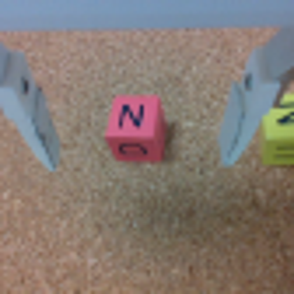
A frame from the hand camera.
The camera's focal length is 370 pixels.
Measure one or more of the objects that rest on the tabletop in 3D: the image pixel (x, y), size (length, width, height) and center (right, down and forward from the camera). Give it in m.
pink letter cube: [134, 127]; [0.038, 0.037, 0.035]; [-0.006, -0.012, 0.268] m

